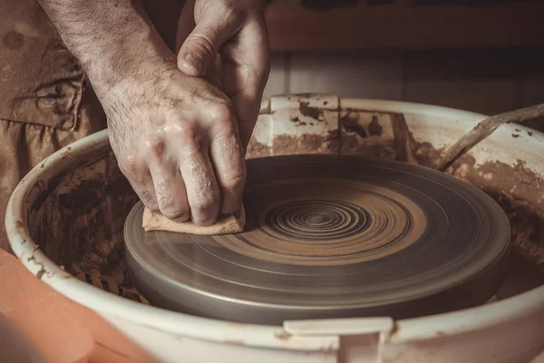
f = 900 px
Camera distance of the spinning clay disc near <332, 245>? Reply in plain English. Around 70.5 centimeters.
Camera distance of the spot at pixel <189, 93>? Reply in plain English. Around 66.5 centimeters.
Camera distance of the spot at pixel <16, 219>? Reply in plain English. Around 70.1 centimeters.
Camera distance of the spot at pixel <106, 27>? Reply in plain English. Around 70.7 centimeters.
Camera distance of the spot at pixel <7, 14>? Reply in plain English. Around 80.1 centimeters.
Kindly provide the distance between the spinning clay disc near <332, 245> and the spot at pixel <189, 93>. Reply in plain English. They're about 16.3 centimeters apart.
